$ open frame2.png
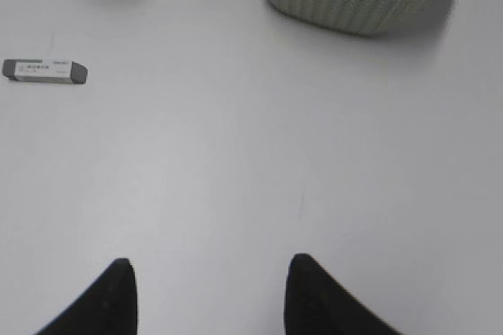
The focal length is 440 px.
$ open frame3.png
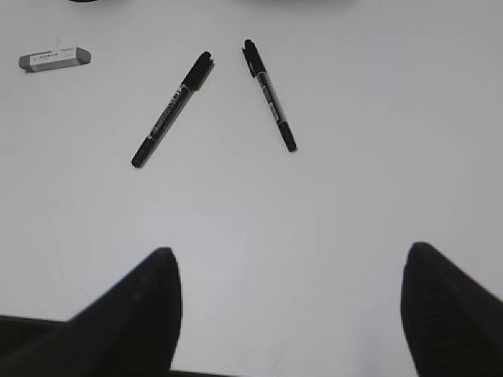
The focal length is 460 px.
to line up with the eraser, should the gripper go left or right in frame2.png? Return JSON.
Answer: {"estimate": "left"}
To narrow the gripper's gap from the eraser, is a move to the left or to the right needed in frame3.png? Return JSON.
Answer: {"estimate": "left"}
